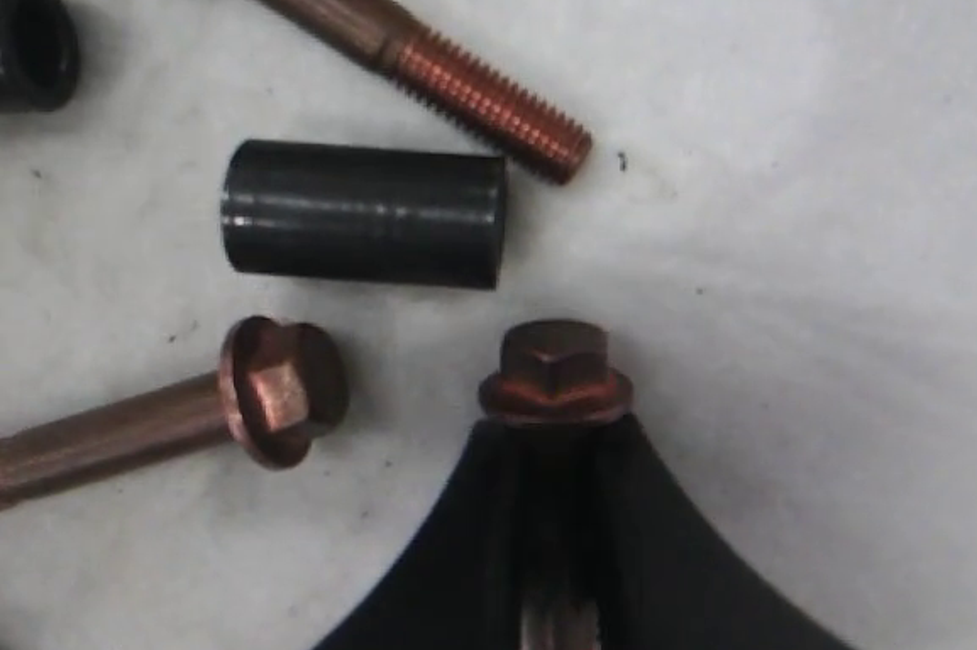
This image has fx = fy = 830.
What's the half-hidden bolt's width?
0.6 inches

